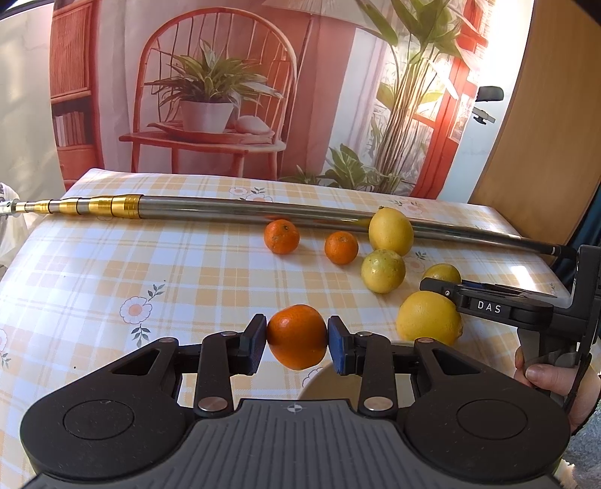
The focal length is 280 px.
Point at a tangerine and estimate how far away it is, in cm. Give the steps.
Location: (297, 337)
Edge pixels: (287, 307), (308, 368)
Apparent size = sqrt((308 - 287)^2 + (368 - 307)^2) = 65 px
Actual size ≈ 3.4 cm
Distance = focal length * actual size / apparent size = 280 * 3.4 / 65 = 14.6 cm
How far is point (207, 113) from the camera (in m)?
0.62
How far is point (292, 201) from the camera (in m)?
0.40
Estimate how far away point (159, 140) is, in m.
0.65
